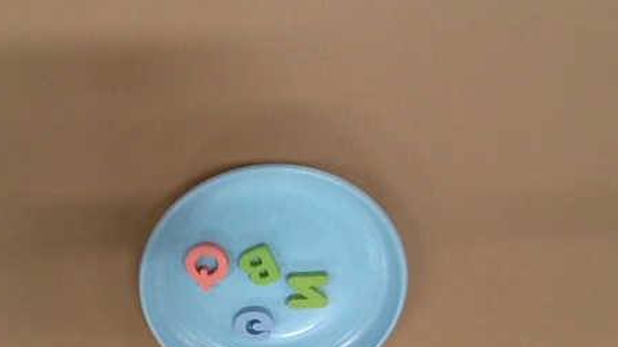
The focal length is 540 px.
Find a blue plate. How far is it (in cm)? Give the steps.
Location: (272, 279)
Endpoints: (140, 279), (406, 279)
Size in the image = 406 - 140 = 266 px
Actual size ≈ 19.6 cm
Distance from the camera = focal length * actual size / size in the image = 540 * 19.6 / 266 = 39.8 cm
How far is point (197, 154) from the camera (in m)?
0.379
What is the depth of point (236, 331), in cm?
43.6
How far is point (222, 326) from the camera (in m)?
0.440
